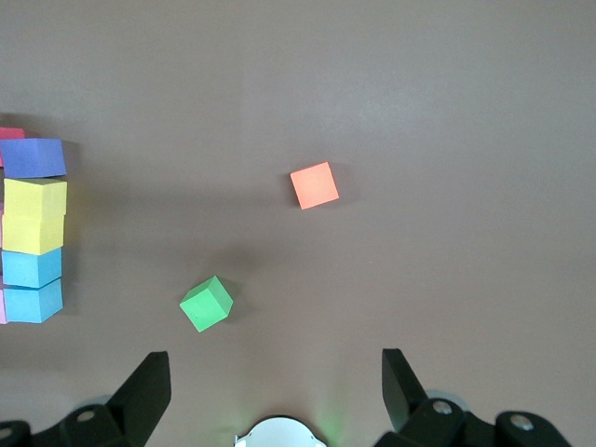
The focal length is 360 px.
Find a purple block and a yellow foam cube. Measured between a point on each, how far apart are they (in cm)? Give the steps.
Purple block: at (28, 157), depth ≈ 55.9 cm
Yellow foam cube: at (38, 199), depth ≈ 57.2 cm
Offset across the image ≈ 6.5 cm
Depth offset = 57.2 − 55.9 = 1.3 cm
Straight-line distance = √(offset across the image² + depth offset²) = √(6.5² + 1.3²) = 6.6 cm
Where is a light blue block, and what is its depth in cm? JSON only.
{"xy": [25, 270], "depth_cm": 60.5}
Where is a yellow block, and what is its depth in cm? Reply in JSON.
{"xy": [32, 237], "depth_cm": 58.8}
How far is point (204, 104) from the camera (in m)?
0.598
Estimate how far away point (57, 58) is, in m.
0.582
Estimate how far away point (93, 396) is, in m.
0.723
